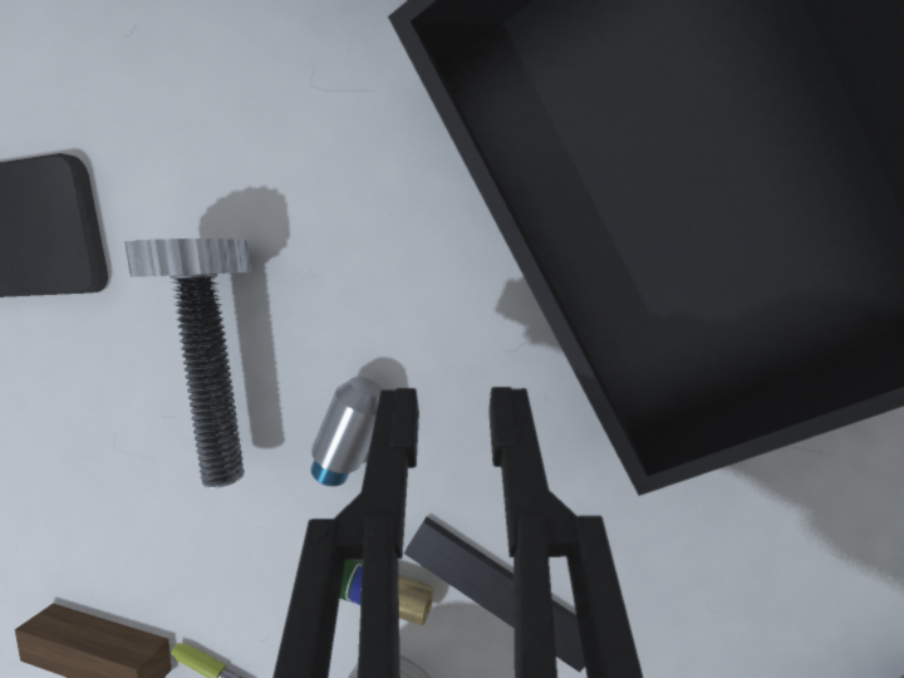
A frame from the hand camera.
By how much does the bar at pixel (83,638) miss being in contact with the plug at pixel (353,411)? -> 7.5 inches
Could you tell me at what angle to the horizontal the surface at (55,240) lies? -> 0°
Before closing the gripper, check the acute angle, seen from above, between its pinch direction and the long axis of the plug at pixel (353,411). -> 64°
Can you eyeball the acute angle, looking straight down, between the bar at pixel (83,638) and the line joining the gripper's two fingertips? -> 4°
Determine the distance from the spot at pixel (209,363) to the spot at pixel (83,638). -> 9.5 inches
